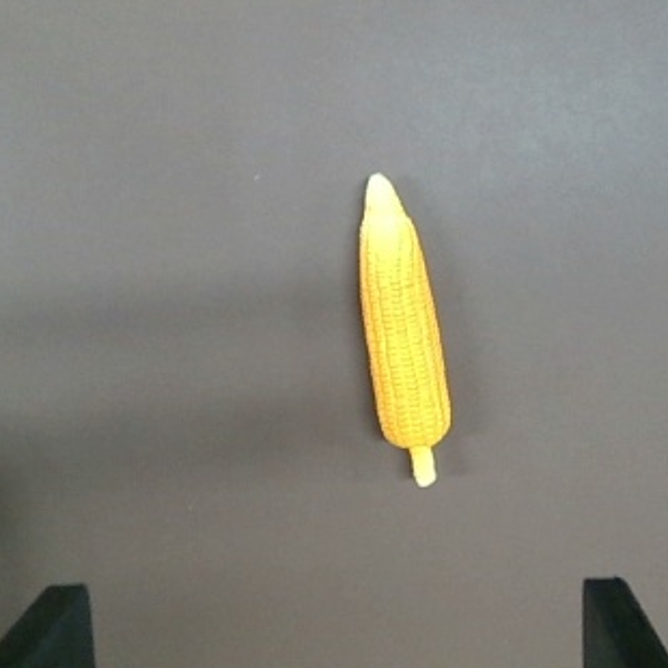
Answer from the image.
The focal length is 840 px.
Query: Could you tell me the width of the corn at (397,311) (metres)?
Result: 0.047 metres or so.
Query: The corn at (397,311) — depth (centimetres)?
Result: The camera is 54.2 centimetres from the corn at (397,311).
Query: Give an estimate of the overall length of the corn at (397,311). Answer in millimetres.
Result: Around 215 millimetres, longest side.
